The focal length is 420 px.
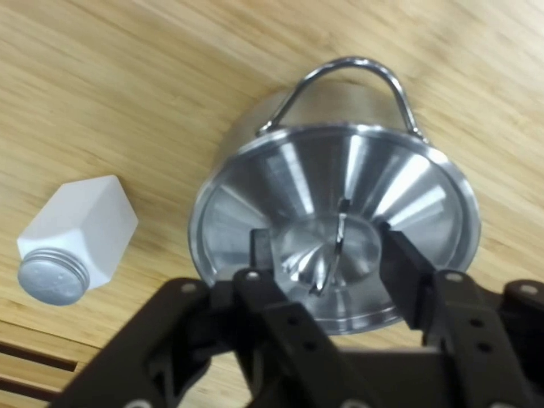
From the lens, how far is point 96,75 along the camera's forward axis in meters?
0.198

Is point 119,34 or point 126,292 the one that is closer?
point 119,34

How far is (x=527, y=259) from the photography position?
0.259 meters

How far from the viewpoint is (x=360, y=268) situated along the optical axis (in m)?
0.178

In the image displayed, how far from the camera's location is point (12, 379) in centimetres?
29.7

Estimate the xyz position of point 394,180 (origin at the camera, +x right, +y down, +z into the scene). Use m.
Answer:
(0.045, -0.009, 0.156)

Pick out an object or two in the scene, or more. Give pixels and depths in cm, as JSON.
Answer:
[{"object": "lid", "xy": [317, 226], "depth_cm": 16.6}]

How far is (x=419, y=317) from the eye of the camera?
5.42 inches

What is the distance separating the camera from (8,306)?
1.029 ft

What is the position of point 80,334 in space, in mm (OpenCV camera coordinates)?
(-155, 106, 330)

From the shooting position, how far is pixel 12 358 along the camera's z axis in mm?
308

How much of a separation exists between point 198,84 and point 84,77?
56 mm

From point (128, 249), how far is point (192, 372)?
0.171 metres

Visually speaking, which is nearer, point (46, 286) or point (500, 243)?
point (46, 286)

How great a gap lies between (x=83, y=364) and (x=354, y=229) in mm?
270

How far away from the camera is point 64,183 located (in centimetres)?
23.9

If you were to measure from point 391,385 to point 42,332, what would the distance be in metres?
0.330
